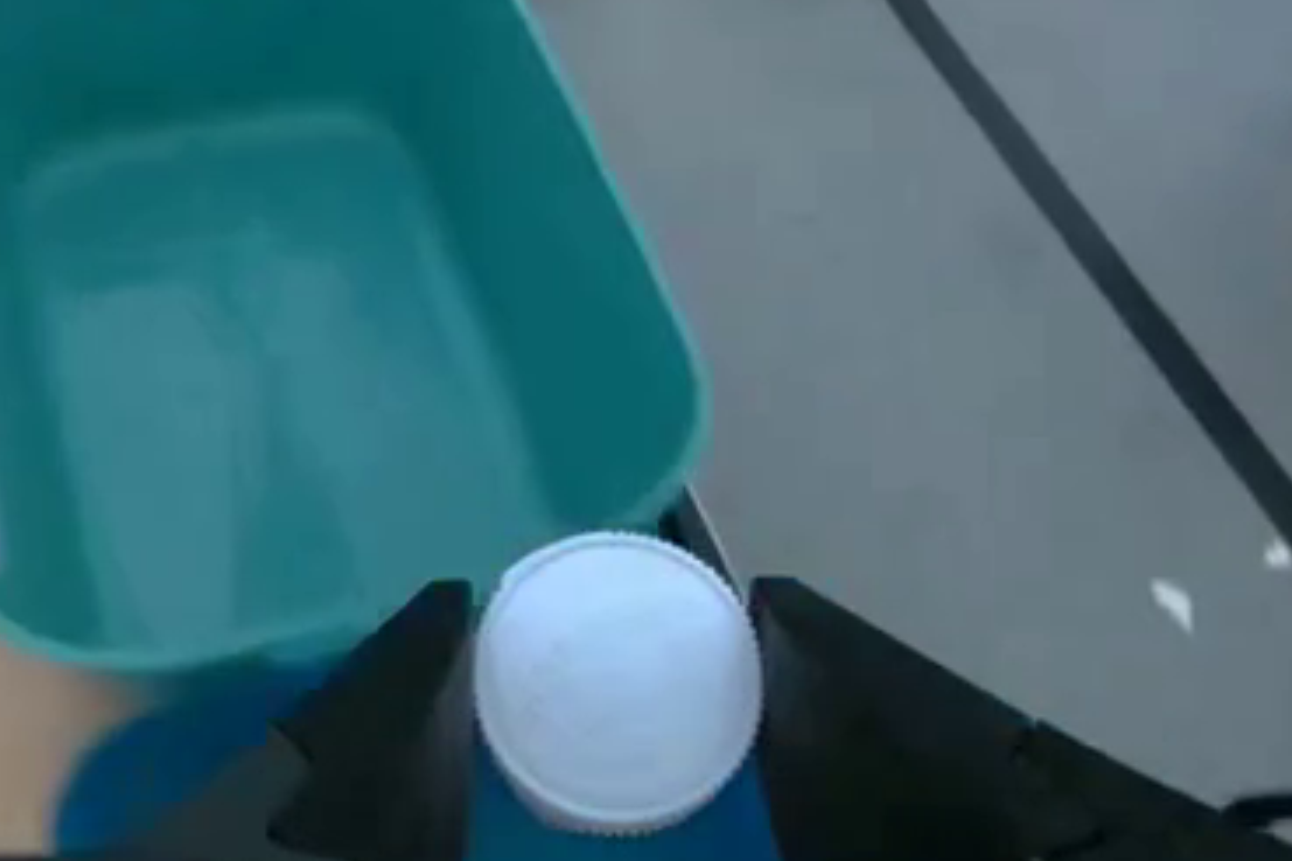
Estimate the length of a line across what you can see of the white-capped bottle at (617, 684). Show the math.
True size ≈ 2.6 cm
Edge pixels: (617, 533), (617, 834)
Size in the image = 834 - 533 = 301 px
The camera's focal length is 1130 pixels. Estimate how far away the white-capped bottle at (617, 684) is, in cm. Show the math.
Depth = focal length * true size / size in the image = 1130 * 2.6 / 301 = 9.8 cm
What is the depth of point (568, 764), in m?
0.10
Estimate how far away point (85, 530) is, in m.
0.27
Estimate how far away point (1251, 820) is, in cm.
97.7
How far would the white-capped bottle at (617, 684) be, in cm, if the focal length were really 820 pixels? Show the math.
Depth = focal length * true size / size in the image = 820 * 2.6 / 301 = 7.1 cm
